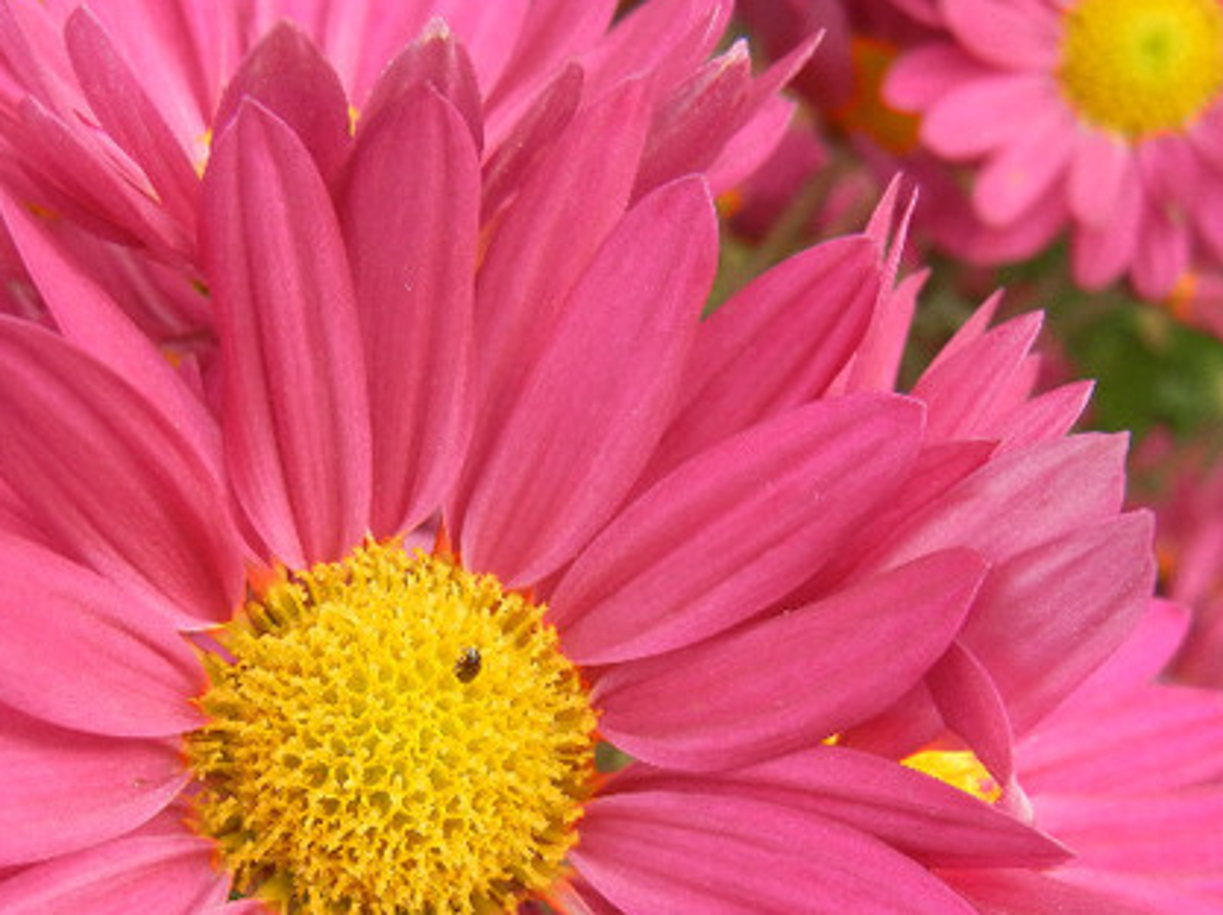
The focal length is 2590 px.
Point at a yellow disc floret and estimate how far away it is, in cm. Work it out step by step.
Pixel: (391, 749)
Edges: (224, 631), (561, 866)
Size in the image = √((561 - 224)² + (866 - 631)²) = 411 px
Actual size ≈ 2.0 cm
Distance = focal length · actual size / size in the image = 2590 · 2.0 / 411 = 12.6 cm
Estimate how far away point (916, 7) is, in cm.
20.8
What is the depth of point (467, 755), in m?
0.128
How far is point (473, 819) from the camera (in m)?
0.127
